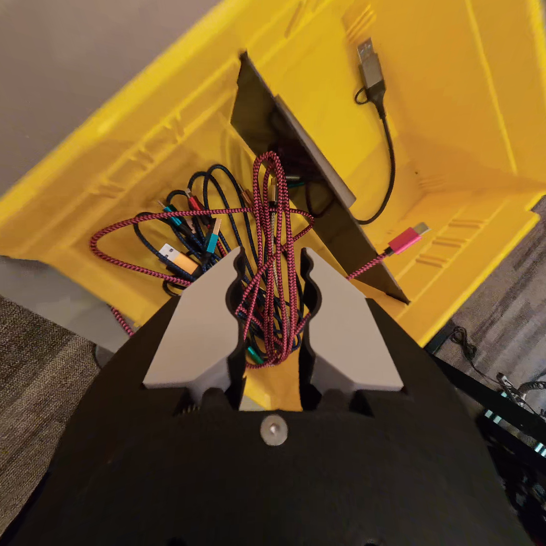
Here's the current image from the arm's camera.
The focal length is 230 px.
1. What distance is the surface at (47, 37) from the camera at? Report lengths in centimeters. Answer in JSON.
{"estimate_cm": 14}
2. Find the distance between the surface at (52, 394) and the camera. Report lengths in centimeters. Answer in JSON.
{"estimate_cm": 87}
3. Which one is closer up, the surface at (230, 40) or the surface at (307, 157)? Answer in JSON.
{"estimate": "surface at (230, 40)"}
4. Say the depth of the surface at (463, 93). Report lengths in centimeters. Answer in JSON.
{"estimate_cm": 17}
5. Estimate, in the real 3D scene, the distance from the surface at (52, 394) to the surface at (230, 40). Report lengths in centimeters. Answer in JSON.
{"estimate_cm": 125}
